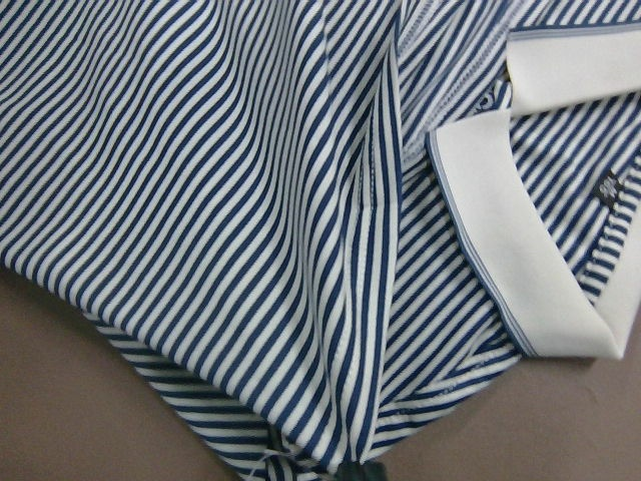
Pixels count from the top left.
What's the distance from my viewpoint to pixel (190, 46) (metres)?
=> Approximately 0.236 metres
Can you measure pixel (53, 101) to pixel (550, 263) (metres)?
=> Approximately 0.259 metres
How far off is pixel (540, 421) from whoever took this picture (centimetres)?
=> Approximately 21.1 centimetres
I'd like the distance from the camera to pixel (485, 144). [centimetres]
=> Approximately 22.9 centimetres
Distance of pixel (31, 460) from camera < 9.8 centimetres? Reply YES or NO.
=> NO
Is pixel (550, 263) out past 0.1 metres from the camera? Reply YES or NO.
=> YES
